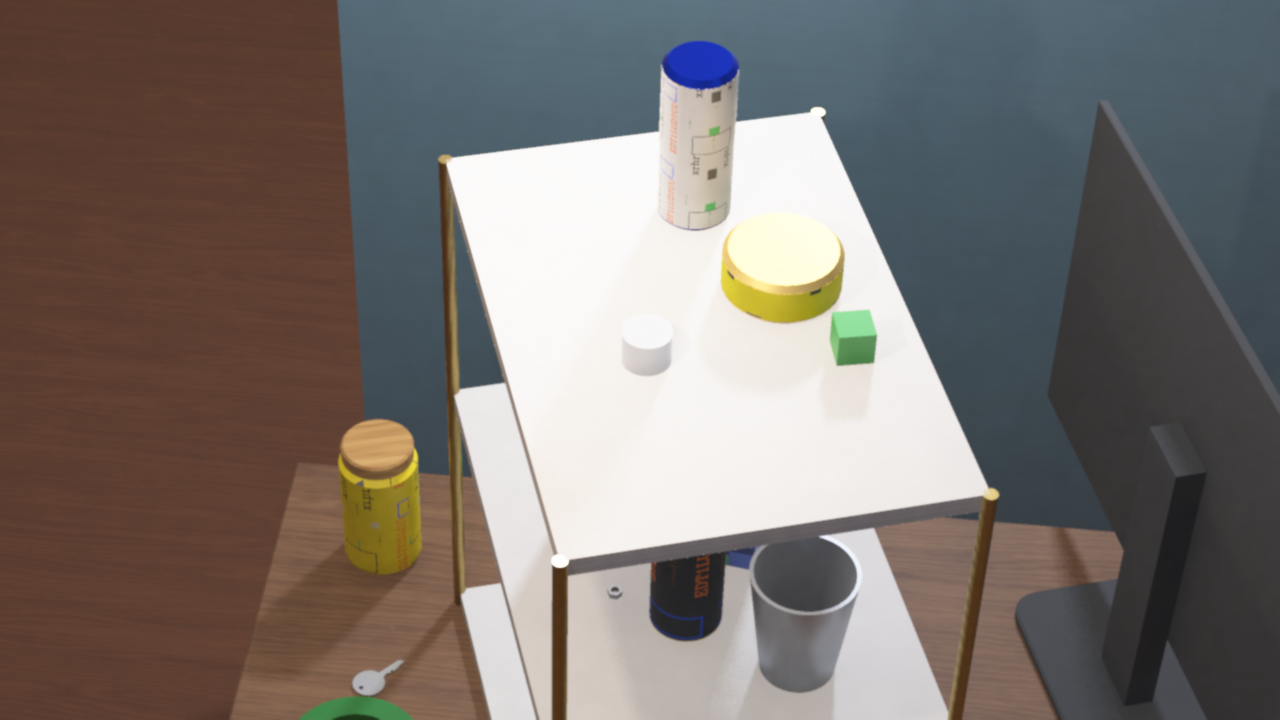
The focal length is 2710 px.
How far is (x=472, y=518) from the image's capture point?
2384mm

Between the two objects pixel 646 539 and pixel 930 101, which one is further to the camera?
pixel 930 101

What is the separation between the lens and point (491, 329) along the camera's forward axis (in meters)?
1.862

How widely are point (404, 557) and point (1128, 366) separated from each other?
633mm

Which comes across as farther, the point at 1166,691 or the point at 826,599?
the point at 1166,691

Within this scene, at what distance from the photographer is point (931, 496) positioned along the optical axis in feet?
5.715

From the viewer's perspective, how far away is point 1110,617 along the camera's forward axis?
2.234 metres

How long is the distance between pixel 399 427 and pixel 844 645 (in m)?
0.498

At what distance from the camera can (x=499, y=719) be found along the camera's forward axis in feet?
7.218

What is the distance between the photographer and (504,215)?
193.7 centimetres

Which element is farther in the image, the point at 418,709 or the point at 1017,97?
the point at 1017,97

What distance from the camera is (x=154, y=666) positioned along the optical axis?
314.4 centimetres

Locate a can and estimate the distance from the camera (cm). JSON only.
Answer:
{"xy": [697, 135], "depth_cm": 186.5}

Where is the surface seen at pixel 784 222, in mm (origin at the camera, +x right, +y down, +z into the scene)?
(101, -96, 1884)

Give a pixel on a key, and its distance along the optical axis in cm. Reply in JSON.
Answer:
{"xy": [373, 680], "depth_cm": 224.3}

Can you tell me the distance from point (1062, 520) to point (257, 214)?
1358mm

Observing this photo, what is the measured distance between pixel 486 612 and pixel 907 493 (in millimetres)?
632

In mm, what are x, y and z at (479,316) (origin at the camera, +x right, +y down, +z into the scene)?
(-163, -44, 2755)

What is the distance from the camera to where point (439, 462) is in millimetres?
2905
